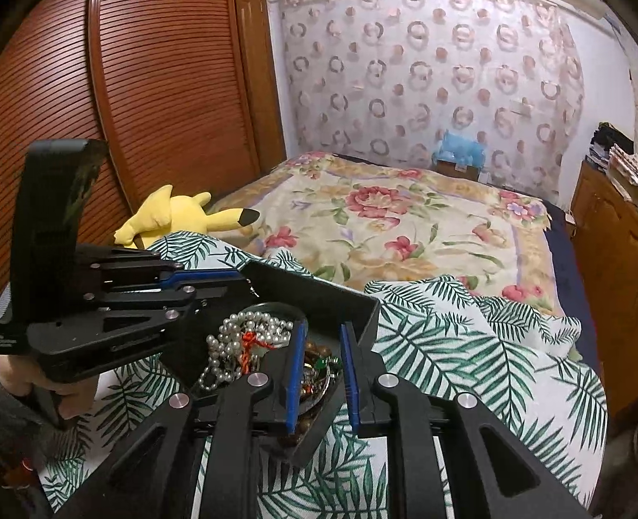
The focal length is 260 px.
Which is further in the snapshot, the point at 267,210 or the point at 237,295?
the point at 267,210

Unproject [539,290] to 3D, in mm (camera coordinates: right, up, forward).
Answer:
(650, -86, 548)

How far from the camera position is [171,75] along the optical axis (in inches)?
27.61

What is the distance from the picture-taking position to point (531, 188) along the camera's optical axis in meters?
1.333

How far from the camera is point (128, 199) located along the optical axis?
74.4 cm

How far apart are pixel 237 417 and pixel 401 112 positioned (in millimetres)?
2008

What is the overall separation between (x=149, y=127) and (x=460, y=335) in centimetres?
108.9

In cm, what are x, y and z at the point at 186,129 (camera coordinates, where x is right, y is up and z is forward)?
(-55.2, 54.5, 87.6)

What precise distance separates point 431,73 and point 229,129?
1.387m

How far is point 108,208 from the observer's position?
0.703 m

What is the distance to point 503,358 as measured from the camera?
6.97 inches

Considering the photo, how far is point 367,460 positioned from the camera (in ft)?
0.460

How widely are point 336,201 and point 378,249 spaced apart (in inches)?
14.36

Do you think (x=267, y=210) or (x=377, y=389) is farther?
(x=267, y=210)

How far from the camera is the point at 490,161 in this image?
4.744 ft

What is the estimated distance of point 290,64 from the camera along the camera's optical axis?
5.620 feet

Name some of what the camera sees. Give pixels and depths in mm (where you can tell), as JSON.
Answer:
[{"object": "green-stone chain", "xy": [322, 364]}, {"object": "black box", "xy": [324, 297], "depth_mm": 207}]
